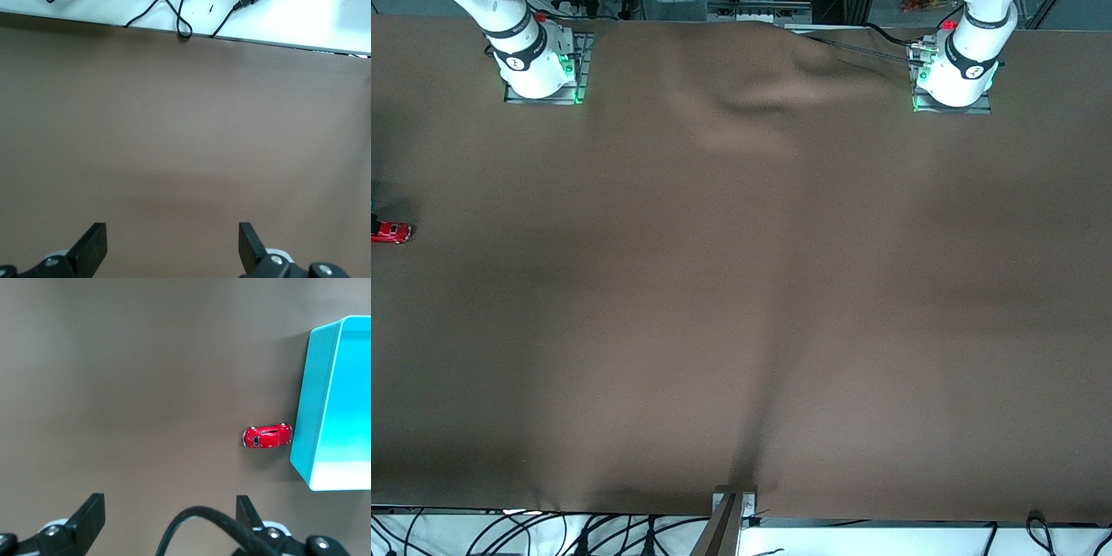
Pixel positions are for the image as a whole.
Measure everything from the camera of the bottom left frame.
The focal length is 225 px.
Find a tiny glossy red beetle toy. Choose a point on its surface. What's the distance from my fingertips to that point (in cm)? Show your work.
Where the fingertips would meet: at (172, 499), depth ≈ 16.4 cm
Tiny glossy red beetle toy: at (267, 437), depth ≈ 38.5 cm
Ahead = object depth - fingertip depth = 38.5 - 16.4 = 22.1 cm
Right of the fingertips ≈ 14.8 cm
Down from the fingertips ≈ -2.6 cm
Total distance = √(ahead² + right² + down²) = √(22.1² + 14.8² + (-2.6)²) = 26.7 cm
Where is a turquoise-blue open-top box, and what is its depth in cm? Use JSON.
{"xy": [315, 408], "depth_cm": 35.1}
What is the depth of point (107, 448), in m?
0.425
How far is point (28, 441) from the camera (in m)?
0.413
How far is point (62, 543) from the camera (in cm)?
9.6
